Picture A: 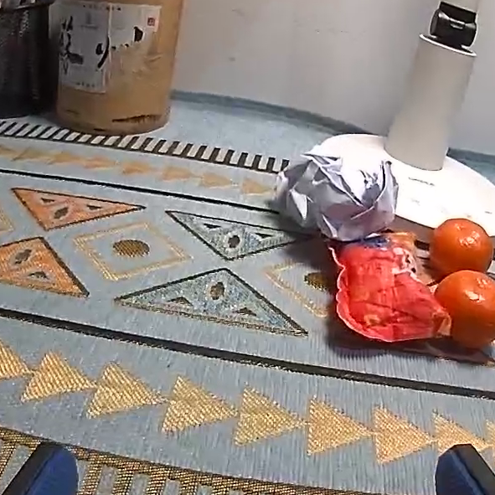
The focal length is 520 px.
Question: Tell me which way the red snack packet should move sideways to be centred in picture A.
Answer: left

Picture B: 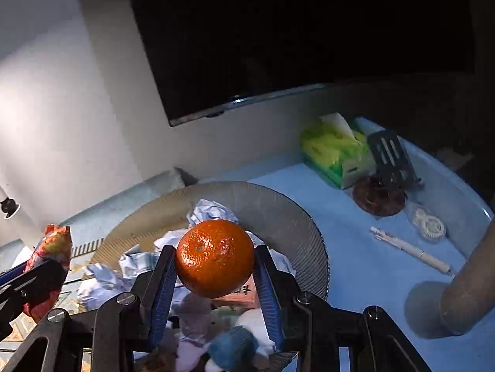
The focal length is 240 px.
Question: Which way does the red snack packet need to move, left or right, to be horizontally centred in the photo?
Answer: right

